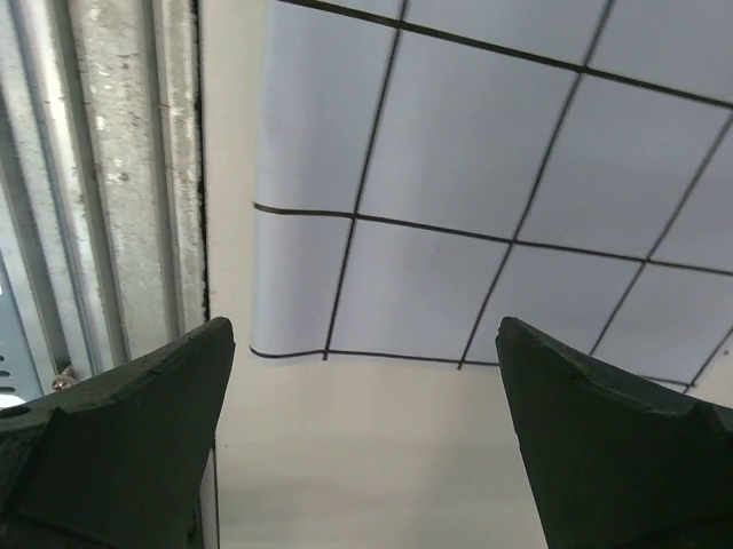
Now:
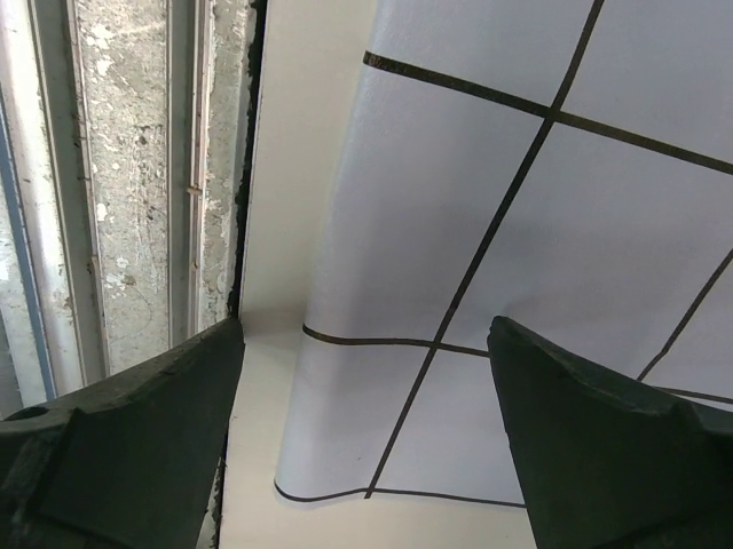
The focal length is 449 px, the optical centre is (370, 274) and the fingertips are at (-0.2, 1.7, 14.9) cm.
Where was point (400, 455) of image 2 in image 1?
[347, 320]
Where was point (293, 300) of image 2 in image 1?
[245, 181]
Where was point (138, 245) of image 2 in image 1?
[128, 147]
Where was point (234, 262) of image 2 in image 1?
[198, 157]
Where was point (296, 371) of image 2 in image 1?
[254, 241]
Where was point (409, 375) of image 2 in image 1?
[339, 244]
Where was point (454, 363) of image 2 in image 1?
[371, 231]
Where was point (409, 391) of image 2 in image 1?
[342, 259]
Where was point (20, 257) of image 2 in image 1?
[46, 162]
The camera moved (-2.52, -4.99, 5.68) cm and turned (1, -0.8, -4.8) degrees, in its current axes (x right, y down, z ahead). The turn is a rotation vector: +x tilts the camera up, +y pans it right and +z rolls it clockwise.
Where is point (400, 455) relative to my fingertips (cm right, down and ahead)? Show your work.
In image 1: (347, 320)
Lens distortion: small
Corrected for the turn = (347, 320) rotated by (-1, 0.8, 4.8) degrees = (349, 326)
Shift in y = 326 - 455 = -129 px
Pixels from centre = 326 - 274 = 52 px
Depth = (focal length * move down - pixels from centre * move ahead) / shift = (449 * (-4.99) - 52 * 5.68) / (-129) = (-2240.51 - 295.36) / (-129) = -2535.87 / (-129) = 19.7 cm
Right of the camera = (x - centre x) * depth / focal length = (400 - 370) * 19.7 / 449 = 1.3 cm
Down from the camera = (y - centre y) * depth / focal length = (455 - 274) * 19.7 / 449 = 7.9 cm
From the fingertips = (right, down, depth) - fingertips = (1.3, 7.9, 19.7) - (-0.2, 1.7, 14.9) = (1.5, 6.2, 4.8) cm
Is that point where the fingertips would close? no
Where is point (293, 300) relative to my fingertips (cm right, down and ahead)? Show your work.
In image 1: (245, 181)
Lens distortion: small
Corrected for the turn = (245, 181) rotated by (-1, 0.8, 4.8) degrees = (260, 180)
Shift in y = 180 - 300 = -120 px
Pixels from centre = 180 - 274 = -94 px
Depth = (focal length * move down - pixels from centre * move ahead) / shift = (449 * (-4.99) - (-94) * 5.68) / (-120) = (-2240.51 - (-533.92)) / (-120) = -1706.59 / (-120) = 14.2 cm
Right of the camera = (x - centre x) * depth / focal length = (293 - 370) * 14.2 / 449 = -2.4 cm
Down from the camera = (y - centre y) * depth / focal length = (300 - 274) * 14.2 / 449 = 0.8 cm
From the fingertips = (right, down, depth) - fingertips = (-2.4, 0.8, 14.2) - (-0.2, 1.7, 14.9) = (-2.2, -0.9, -0.7) cm
Is that point where the fingertips would close? maybe
